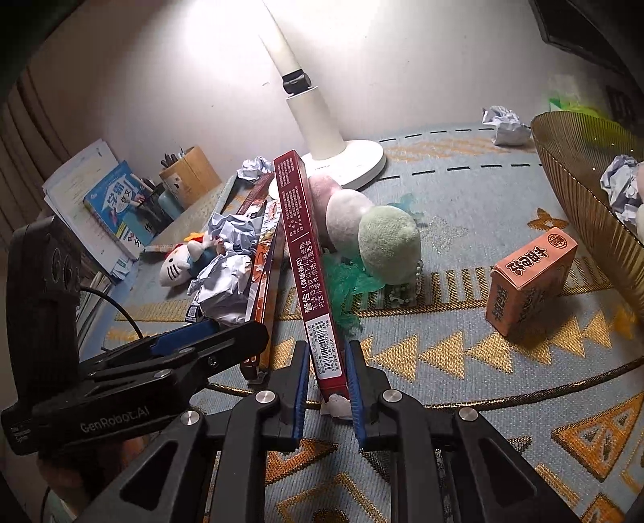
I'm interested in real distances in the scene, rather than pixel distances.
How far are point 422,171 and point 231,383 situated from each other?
10.59 inches

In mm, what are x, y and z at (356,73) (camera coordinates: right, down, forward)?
(45, -303, 257)

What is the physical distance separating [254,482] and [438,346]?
112 mm

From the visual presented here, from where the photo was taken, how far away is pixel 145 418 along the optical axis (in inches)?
2.51

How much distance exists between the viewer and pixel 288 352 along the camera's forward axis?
0.158m

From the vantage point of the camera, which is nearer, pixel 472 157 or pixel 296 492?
pixel 296 492

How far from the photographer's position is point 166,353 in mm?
153

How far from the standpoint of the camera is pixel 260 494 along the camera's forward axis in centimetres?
4.4

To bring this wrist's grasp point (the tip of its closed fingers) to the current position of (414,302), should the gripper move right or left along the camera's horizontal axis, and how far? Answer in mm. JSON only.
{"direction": "right", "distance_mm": 54}

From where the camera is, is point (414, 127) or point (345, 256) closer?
point (345, 256)

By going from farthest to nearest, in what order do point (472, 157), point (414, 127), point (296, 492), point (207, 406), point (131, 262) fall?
point (131, 262), point (414, 127), point (472, 157), point (207, 406), point (296, 492)

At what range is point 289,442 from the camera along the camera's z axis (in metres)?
0.064

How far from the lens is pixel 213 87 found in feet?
0.937

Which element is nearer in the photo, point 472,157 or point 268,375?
point 268,375

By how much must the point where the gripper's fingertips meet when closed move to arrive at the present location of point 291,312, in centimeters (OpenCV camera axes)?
(-2.5, -1.7, 4.9)

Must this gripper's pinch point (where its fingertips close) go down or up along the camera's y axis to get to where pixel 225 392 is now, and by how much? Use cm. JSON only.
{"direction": "down", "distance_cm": 3.9}

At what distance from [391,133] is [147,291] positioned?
0.451 m

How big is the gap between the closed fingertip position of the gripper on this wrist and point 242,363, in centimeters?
5.6

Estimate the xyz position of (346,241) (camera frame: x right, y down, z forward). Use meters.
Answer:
(0.014, -0.029, 0.159)

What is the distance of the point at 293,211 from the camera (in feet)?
0.473

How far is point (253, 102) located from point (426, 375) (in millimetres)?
429

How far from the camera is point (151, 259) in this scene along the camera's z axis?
0.381 m

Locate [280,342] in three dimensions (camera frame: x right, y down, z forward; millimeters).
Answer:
(-30, 39, 166)

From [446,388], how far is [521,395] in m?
0.043

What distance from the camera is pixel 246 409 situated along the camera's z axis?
0.070 meters

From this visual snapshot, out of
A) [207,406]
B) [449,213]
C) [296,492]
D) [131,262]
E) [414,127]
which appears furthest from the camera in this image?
[131,262]

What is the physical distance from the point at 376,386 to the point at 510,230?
0.518ft
